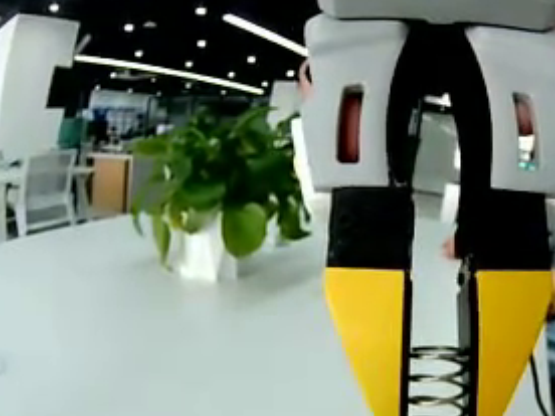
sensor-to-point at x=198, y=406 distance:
14.7 in
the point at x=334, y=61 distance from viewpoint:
4.9 in
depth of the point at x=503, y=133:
4.1 in
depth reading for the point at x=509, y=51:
4.4 in
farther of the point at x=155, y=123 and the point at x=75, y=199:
the point at x=155, y=123
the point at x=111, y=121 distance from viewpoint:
246.1 in
